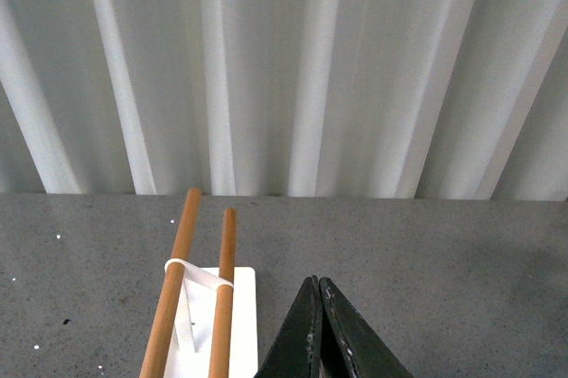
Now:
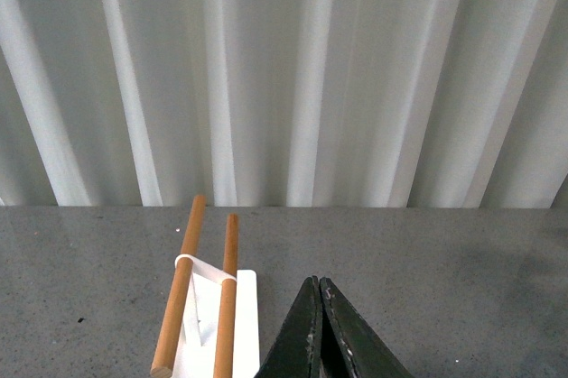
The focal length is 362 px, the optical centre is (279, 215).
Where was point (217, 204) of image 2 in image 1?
[214, 193]
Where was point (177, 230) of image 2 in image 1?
[171, 221]
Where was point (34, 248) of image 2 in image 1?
[19, 240]
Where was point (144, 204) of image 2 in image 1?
[137, 192]
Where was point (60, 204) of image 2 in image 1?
[47, 191]
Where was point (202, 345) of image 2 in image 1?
[197, 351]
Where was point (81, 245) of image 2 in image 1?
[69, 238]
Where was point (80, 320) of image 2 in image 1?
[66, 322]
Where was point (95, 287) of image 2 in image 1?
[82, 284]
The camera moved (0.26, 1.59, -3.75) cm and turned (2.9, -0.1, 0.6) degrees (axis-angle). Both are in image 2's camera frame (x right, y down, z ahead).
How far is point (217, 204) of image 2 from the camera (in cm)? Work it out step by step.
Match in image 1: (214, 193)
Lens distortion: small
Corrected for the turn = (214, 193) rotated by (-2.9, 0.1, -0.6) degrees = (215, 212)
Shift in y = 212 - 204 = 8 px, too small to triangulate
Depth by eye ≈ 70.6 cm
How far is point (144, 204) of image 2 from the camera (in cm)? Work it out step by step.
Match in image 1: (137, 192)
Lens distortion: small
Corrected for the turn = (137, 192) rotated by (-2.9, 0.1, -0.6) degrees = (138, 212)
Shift in y = 212 - 204 = 8 px, too small to triangulate
Depth by eye ≈ 69.3 cm
